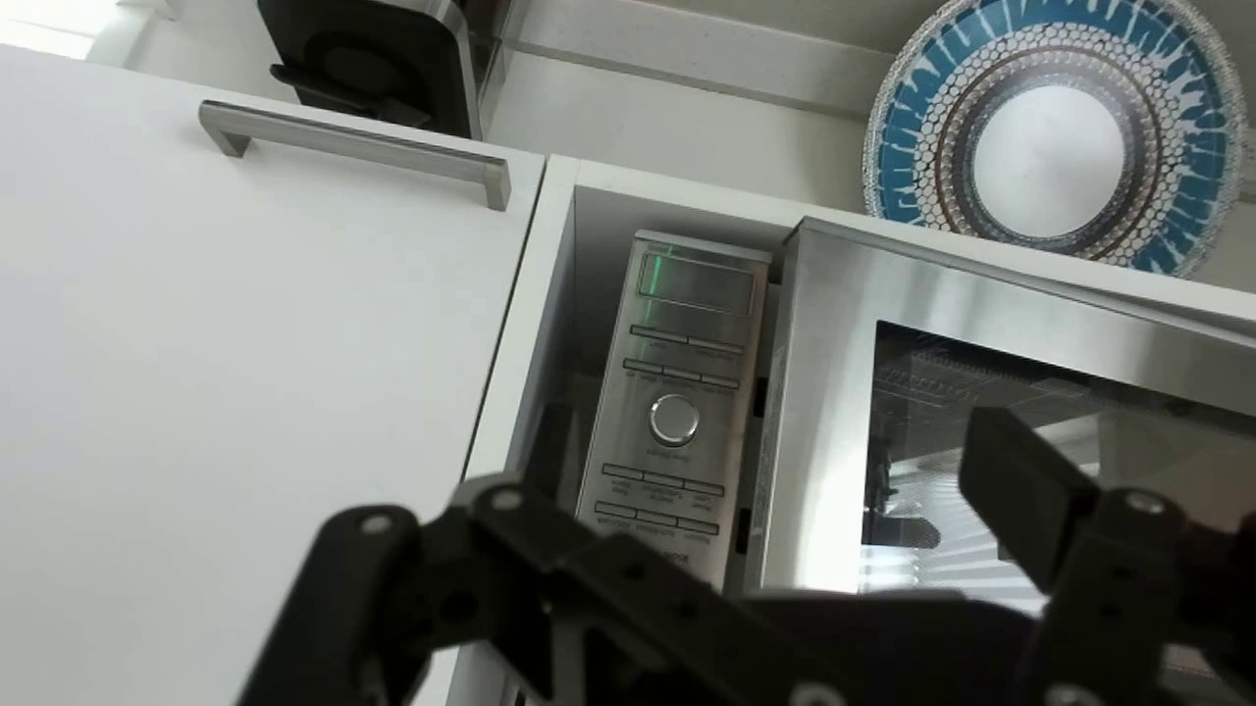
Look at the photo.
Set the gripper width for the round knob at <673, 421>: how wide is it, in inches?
1.1
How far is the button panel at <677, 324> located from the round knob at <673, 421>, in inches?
2.3
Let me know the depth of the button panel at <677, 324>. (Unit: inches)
16.4
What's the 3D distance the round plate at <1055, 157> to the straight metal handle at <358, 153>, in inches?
28.3
